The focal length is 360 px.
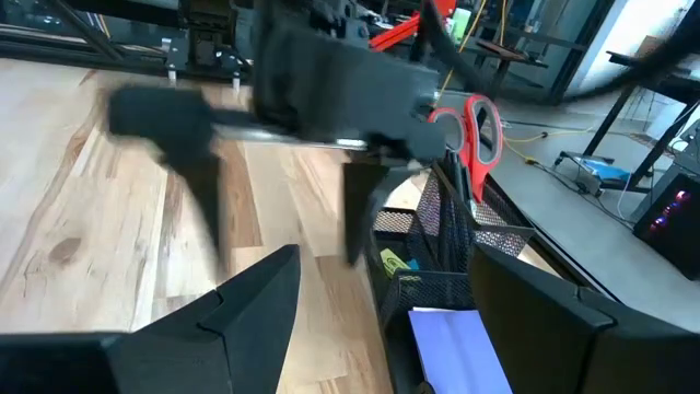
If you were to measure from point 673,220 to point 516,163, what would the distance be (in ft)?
3.675

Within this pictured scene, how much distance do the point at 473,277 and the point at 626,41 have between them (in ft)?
18.800

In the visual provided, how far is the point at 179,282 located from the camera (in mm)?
280

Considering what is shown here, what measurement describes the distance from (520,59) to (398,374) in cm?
297.0

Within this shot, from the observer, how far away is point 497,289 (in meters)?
0.088

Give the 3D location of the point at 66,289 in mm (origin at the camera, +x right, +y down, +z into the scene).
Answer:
(-209, 66, 251)

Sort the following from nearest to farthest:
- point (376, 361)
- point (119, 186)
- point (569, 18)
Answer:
1. point (376, 361)
2. point (119, 186)
3. point (569, 18)

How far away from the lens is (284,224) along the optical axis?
36.9cm

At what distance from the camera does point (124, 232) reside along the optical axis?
1.009ft

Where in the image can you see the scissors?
(467,123)

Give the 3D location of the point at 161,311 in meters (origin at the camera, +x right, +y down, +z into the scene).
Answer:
(-0.142, 0.083, 0.256)

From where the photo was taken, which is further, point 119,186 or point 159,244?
point 119,186

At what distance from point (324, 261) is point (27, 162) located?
0.314 m

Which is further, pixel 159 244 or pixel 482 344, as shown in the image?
pixel 159 244

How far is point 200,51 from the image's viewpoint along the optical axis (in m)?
0.627

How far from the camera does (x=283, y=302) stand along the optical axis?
86mm

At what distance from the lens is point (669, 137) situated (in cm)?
263.9

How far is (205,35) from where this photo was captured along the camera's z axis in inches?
24.16
